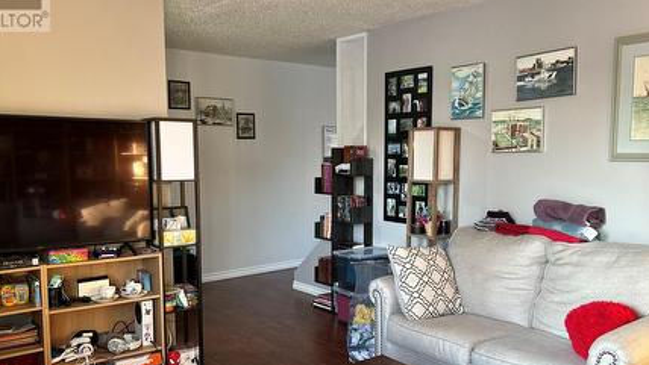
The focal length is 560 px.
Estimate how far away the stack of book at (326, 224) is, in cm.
514.8
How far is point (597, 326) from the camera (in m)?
2.60
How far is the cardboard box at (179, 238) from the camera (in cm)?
343.0
